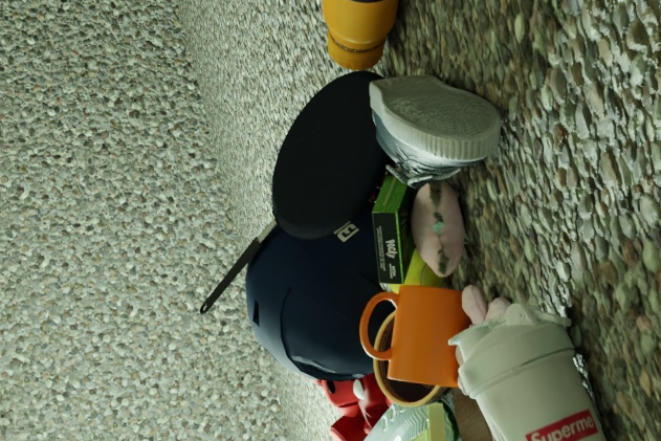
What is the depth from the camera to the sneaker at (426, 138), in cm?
86.6
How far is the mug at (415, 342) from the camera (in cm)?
97.8
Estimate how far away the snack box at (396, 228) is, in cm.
98.7
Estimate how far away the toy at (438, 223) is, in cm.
96.3
